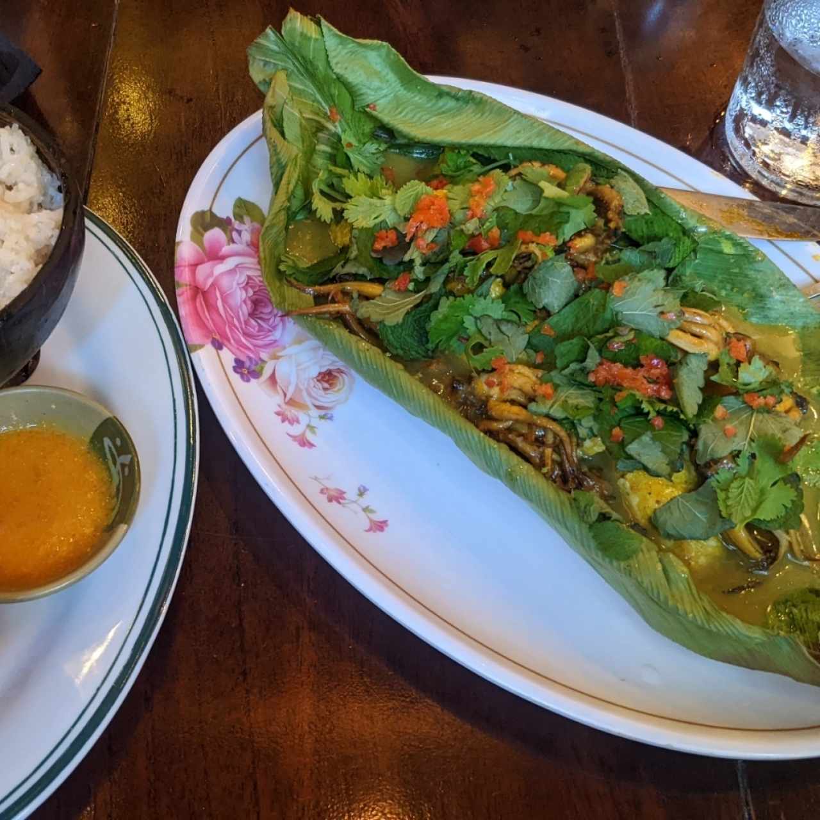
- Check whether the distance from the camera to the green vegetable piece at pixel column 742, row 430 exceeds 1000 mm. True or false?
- false
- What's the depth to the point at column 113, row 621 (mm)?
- 454 mm
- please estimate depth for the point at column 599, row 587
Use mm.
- 496 mm
